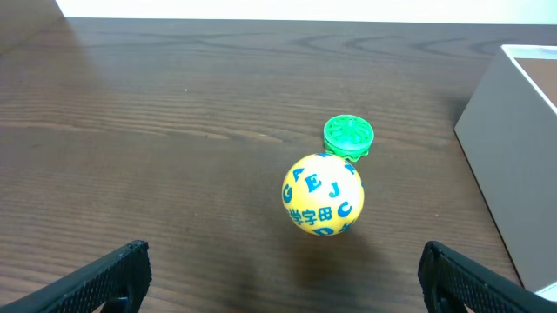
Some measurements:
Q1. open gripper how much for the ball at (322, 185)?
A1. Approximately 6.0 cm.

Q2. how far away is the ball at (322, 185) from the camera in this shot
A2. About 20.0 cm.

